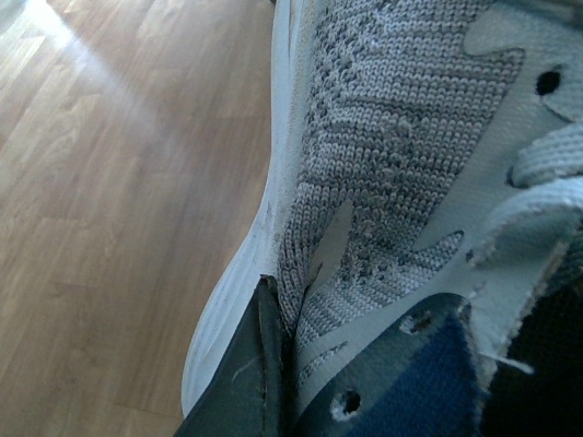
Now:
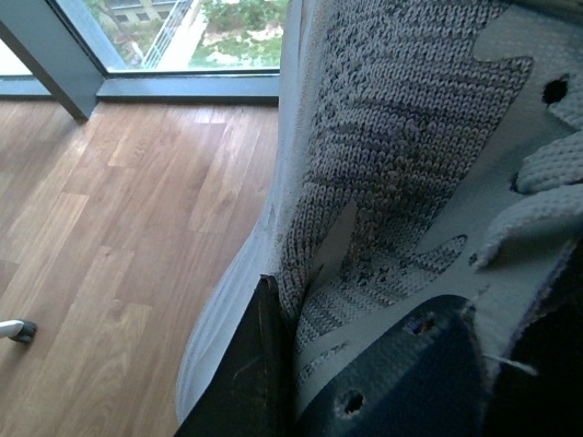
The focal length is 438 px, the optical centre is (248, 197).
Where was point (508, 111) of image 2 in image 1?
moved
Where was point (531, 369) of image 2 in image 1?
on the gripper
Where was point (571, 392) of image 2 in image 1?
on the gripper
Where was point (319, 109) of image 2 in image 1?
moved
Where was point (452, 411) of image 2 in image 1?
on the gripper
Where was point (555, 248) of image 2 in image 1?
on the gripper
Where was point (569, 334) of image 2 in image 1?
on the gripper
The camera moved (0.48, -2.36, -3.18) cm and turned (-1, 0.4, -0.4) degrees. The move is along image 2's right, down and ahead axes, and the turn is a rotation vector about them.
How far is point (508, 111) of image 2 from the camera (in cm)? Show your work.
Same point in image 1: it moved, so can't triangulate
Depth by eye ≈ 7.6 cm
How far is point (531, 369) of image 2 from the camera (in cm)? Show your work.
Same point in image 1: it moves with the camera, so can't triangulate
Depth by eye ≈ 5.2 cm
